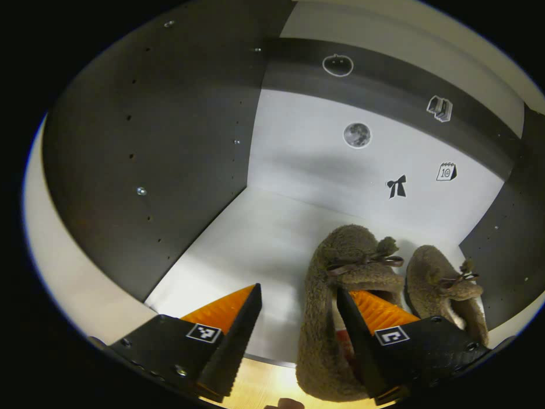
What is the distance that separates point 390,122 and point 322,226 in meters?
0.202

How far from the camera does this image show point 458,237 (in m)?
0.239

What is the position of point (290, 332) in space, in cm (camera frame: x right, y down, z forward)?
(0.9, 13.5, 13.5)

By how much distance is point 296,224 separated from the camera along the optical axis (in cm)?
27.5

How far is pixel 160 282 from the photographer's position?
163 mm

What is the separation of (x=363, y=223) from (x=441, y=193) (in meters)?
0.156

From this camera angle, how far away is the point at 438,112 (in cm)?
14.6

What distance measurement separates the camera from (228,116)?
0.201 meters

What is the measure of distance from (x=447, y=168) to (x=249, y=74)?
328 millimetres

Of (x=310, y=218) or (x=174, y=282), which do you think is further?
(x=310, y=218)

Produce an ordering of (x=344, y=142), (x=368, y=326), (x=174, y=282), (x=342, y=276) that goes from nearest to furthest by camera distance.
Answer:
(x=368, y=326) < (x=342, y=276) < (x=174, y=282) < (x=344, y=142)

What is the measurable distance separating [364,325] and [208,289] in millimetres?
156

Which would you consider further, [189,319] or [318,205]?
[318,205]

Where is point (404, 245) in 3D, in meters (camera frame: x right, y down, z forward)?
(0.218, 0.081, 0.249)

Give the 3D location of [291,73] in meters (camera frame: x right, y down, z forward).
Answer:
(0.014, -0.199, 0.191)

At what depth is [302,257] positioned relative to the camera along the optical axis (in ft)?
0.726

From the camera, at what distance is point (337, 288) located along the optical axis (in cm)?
11.7

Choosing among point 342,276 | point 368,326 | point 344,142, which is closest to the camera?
point 368,326

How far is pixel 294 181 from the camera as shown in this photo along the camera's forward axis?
30.4 centimetres

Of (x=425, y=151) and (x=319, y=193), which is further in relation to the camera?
(x=319, y=193)

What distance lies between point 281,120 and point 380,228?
26.2cm

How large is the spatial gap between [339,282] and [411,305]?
5.04 inches

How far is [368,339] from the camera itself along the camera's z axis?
0.057 meters
